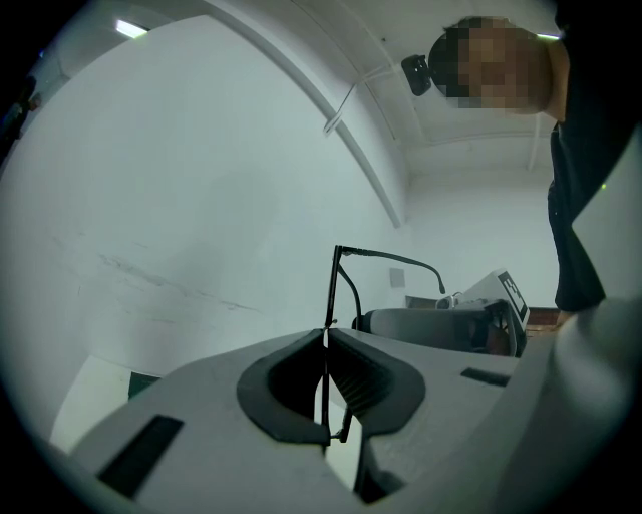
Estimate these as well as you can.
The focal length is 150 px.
- depth reading for the spot at pixel [275, 190] (inches): 20.8
- the spot at pixel [296, 194] camera distance (inches): 23.6
- distance camera to the spot at pixel [315, 209] (inches): 26.9
- measured depth of the spot at pixel [246, 136] (inches): 16.5
- depth at the spot at pixel [347, 137] (inches): 32.3
- d(the spot at pixel [293, 260], the spot at pixel [296, 194]) (inches): 10.8
- direct distance the spot at pixel [275, 190]–the spot at pixel [315, 209] (inches): 8.4
- the spot at pixel [211, 272] camera distance (inches): 15.2
